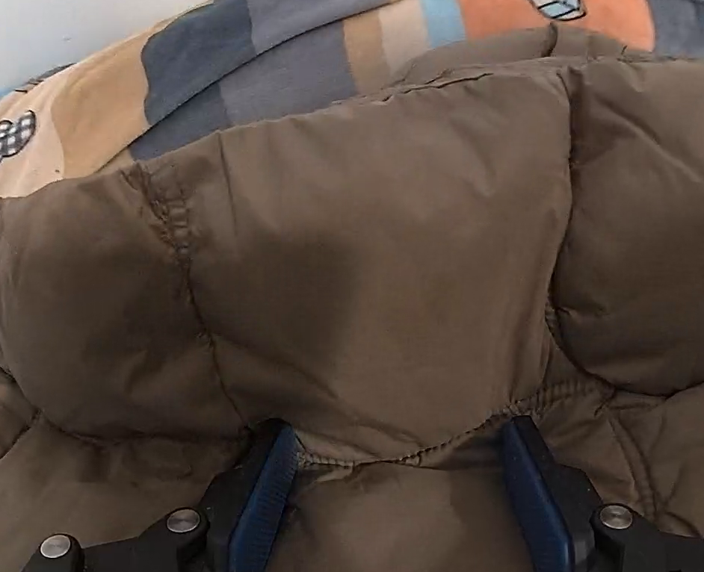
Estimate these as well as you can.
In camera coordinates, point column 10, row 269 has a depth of 90 millimetres.
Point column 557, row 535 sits 61 millimetres from the camera.
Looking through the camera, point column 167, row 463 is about 106 millimetres away.
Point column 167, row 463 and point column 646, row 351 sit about 123 millimetres from each other.
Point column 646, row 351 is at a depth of 91 millimetres.
